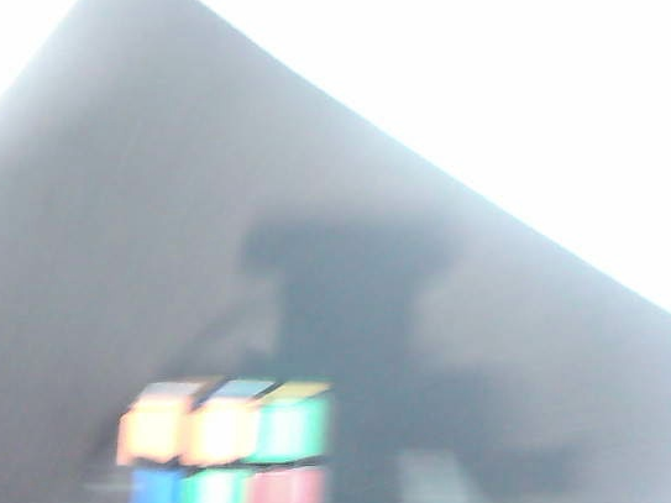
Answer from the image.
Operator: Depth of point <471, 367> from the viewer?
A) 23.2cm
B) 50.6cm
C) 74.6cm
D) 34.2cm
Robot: A
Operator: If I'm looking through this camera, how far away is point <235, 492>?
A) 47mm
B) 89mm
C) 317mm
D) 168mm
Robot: D
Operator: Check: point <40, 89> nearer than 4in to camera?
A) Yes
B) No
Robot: B
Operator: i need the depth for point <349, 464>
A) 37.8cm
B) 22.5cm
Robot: B
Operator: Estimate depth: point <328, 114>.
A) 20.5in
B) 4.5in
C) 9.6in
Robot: C
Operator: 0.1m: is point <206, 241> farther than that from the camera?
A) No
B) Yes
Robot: B
